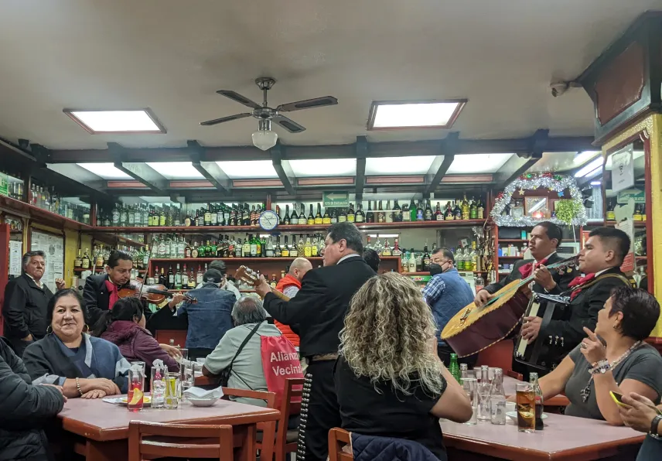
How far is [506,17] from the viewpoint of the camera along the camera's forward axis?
3.87 meters

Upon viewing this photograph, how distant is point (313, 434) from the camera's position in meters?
3.03

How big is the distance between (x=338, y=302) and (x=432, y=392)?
4.24 ft

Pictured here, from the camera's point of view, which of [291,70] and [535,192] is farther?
[535,192]

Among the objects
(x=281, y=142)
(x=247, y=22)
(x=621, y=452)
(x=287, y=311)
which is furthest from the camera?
(x=281, y=142)

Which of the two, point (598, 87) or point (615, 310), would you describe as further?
point (598, 87)

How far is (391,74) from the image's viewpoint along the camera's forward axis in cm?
478

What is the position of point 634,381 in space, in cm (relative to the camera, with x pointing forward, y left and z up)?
(218, -115, -57)

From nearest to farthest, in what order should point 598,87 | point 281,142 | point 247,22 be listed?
point 247,22 < point 598,87 < point 281,142

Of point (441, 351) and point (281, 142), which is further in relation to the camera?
point (281, 142)

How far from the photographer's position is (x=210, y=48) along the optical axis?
4289mm

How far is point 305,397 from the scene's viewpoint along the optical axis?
3.11m

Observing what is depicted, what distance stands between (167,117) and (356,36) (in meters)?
2.51

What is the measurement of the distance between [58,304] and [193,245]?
227 inches

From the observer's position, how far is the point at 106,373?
10.1 ft

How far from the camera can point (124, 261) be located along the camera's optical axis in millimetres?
5082

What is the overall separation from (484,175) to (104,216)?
19.3 ft

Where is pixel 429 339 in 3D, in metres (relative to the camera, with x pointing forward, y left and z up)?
(2.03, -0.35, -0.38)

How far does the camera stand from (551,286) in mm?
3361

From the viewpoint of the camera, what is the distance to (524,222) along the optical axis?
8.13 meters

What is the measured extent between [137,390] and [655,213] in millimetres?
3411

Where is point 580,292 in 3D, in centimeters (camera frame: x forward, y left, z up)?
(326, -142, -35)

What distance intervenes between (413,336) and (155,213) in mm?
7646
